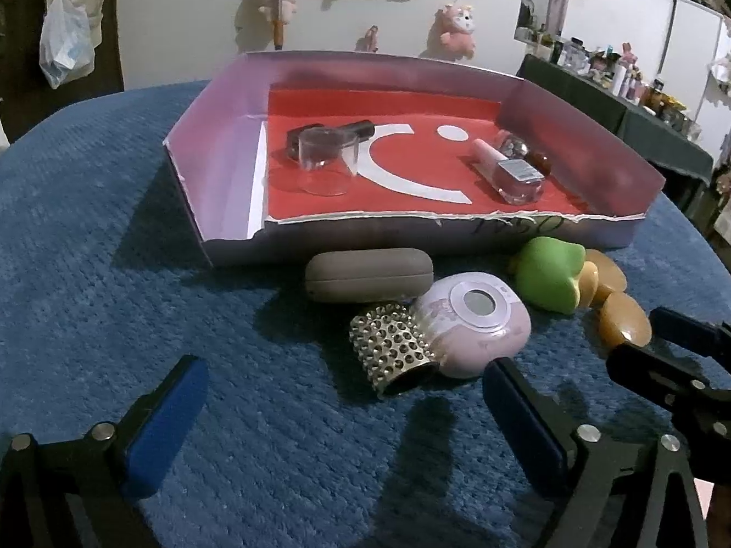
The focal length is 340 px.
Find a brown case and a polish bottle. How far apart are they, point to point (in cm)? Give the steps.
Brown case: at (367, 275), depth ≈ 12.2 cm
Polish bottle: at (512, 172), depth ≈ 22.4 cm
Gap in the image plane ≈ 13.7 cm
Depth gap = 22.4 - 12.2 = 10.2 cm
Distance = sqrt(gap in the image plane^2 + depth gap^2) = sqrt(13.7^2 + 10.2^2) = 17.1 cm
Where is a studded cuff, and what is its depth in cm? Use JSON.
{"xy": [388, 346], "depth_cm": 11.9}
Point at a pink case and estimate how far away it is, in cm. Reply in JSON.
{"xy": [473, 322], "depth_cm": 12.3}
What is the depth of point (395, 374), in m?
0.110
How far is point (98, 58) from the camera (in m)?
0.831
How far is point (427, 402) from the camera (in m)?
0.122
